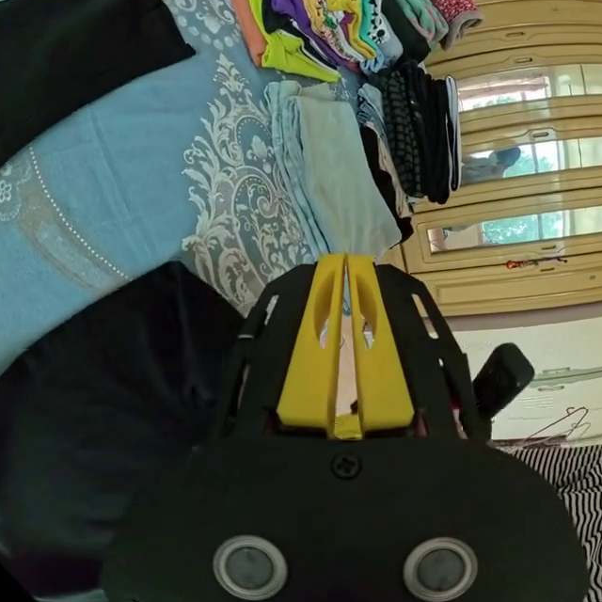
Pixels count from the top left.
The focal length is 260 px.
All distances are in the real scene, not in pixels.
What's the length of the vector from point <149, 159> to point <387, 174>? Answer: roughly 80.1 centimeters
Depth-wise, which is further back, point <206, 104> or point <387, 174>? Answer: Point <387, 174>, it's more distant.
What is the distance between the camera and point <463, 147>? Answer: 119.4 centimeters or so.
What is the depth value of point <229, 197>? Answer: Maybe 39.3 centimeters.
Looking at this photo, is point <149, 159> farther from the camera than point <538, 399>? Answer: No
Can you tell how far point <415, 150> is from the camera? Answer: Maybe 75.4 centimeters.
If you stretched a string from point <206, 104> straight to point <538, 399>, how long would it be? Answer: It's about 313.9 centimeters.
